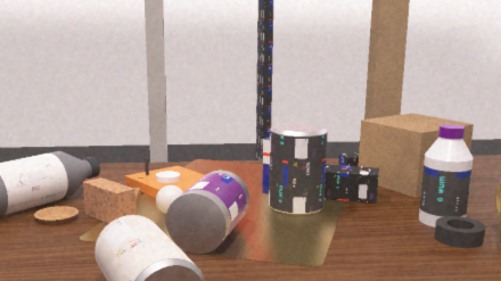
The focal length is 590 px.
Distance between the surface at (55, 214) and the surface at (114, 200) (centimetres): 9.9 cm
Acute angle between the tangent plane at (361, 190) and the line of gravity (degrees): 0°
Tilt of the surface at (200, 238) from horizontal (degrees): 90°
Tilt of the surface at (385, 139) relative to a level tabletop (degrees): 90°
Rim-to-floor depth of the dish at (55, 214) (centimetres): 0.6 cm
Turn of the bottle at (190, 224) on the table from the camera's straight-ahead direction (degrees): 14°
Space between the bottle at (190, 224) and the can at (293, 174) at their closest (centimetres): 3.8 cm
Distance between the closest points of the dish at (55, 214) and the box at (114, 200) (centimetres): 0.8 cm
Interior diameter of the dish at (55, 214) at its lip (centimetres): 4.4 cm
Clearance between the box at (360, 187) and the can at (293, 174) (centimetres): 0.9 cm
